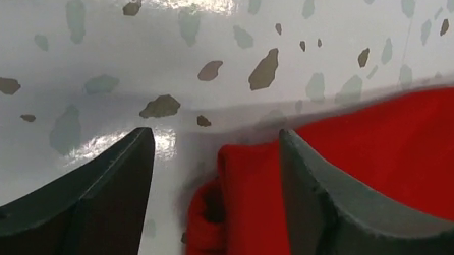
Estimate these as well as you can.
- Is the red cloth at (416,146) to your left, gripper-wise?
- No.
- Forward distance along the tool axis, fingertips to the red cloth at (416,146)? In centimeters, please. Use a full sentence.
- The red cloth at (416,146) lies ahead of the gripper tips, along the gripper axis, by 5.3 centimeters.
